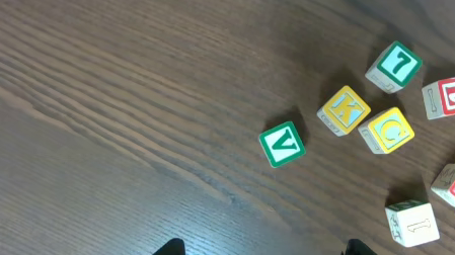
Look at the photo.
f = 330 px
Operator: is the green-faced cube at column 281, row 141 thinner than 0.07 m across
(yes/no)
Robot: Yes.
